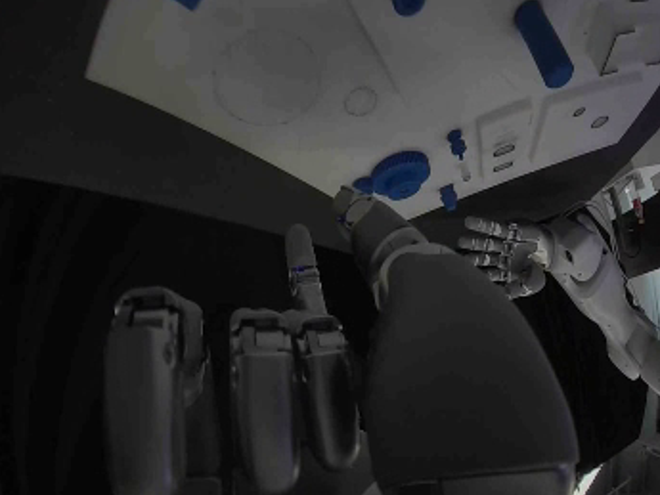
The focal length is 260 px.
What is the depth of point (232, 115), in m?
0.137
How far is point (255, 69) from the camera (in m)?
0.113
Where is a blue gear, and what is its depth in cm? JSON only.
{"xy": [396, 178], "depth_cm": 24.4}
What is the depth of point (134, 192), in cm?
16.0
